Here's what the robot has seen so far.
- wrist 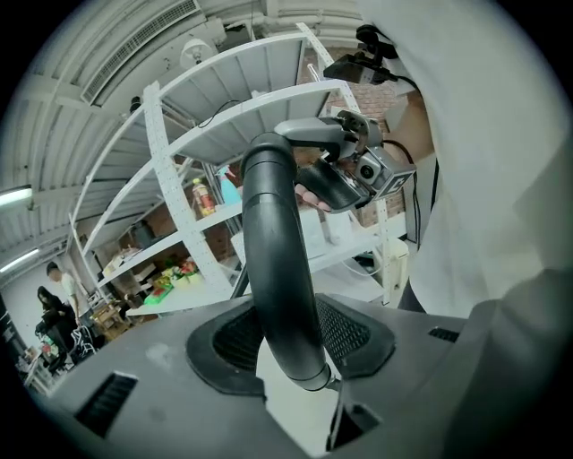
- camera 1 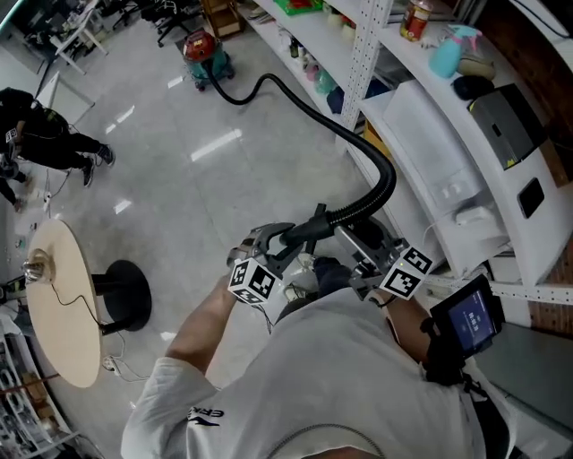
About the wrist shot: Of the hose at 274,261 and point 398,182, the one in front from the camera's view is the hose at 274,261.
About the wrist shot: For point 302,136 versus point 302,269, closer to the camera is point 302,269.
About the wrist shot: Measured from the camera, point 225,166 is 23.1 inches away.
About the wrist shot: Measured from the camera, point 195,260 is 24.5 inches away.
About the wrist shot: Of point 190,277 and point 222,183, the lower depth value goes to point 222,183.
